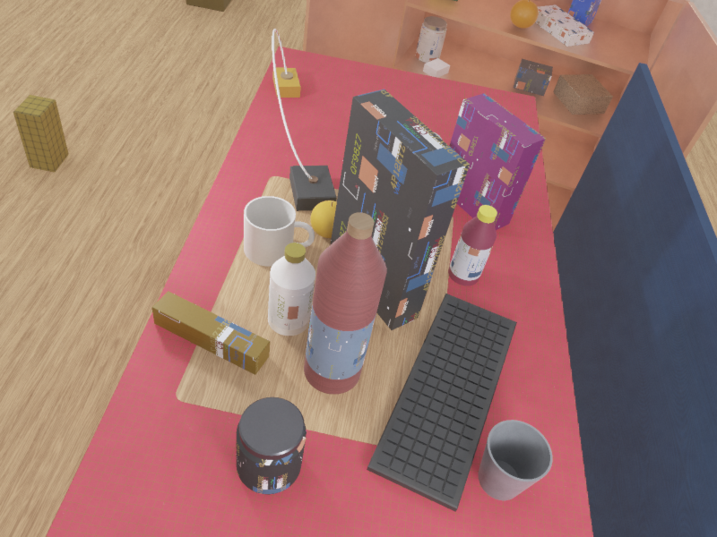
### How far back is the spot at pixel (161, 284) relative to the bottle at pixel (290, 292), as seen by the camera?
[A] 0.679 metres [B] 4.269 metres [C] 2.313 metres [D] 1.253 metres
D

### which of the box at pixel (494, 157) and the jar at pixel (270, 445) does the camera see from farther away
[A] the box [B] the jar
A

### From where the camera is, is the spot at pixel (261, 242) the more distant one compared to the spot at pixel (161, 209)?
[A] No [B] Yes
A

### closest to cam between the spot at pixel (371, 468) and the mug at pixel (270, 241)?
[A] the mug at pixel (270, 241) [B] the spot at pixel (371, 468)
B

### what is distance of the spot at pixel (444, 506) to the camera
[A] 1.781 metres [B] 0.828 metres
B

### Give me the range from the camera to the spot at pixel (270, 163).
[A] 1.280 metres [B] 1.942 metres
A

